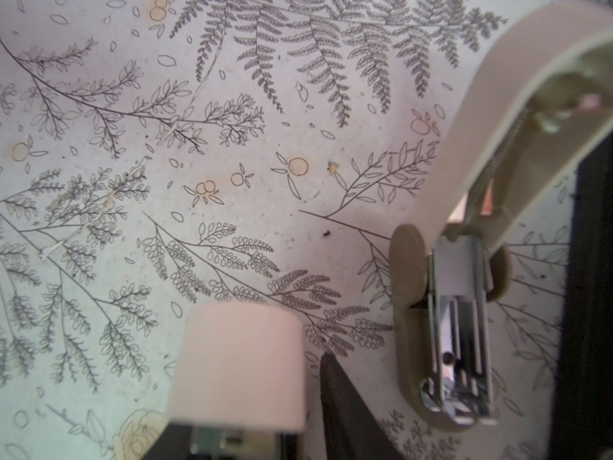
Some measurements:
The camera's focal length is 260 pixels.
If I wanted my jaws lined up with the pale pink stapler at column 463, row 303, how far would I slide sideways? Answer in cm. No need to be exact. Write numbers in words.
right by six centimetres
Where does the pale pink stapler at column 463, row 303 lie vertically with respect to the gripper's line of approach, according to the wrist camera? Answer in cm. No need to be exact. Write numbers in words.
up by three centimetres
